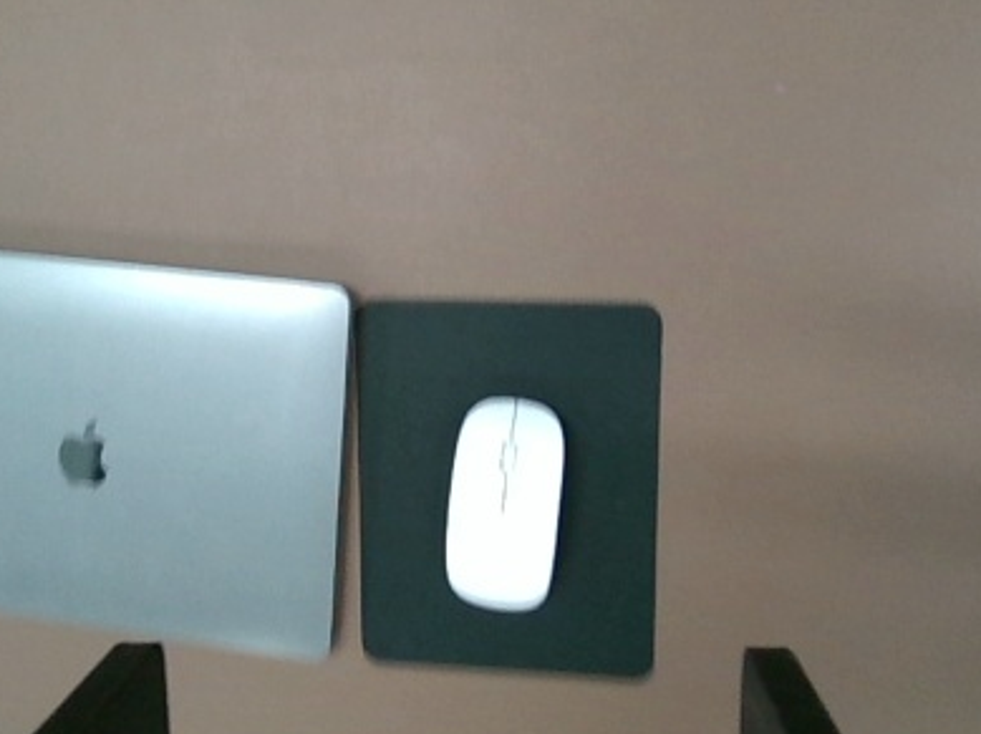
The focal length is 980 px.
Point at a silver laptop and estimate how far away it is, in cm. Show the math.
Pixel: (89, 442)
Opposite edges: (70, 620), (105, 264)
Apparent span = √((105 - 70)² + (620 - 264)²) = 358 px
Physical span ≈ 21.2 cm
Depth = focal length × physical span / apparent span = 980 × 21.2 / 358 = 58.0 cm
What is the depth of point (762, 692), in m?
0.14
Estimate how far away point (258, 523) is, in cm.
54.4
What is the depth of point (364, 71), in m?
0.52
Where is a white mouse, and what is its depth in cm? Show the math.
Pixel: (510, 442)
Opposite edges: (495, 608), (514, 399)
Apparent span = √((514 - 495)² + (608 - 399)²) = 210 px
Physical span ≈ 11.3 cm
Depth = focal length × physical span / apparent span = 980 × 11.3 / 210 = 52.7 cm
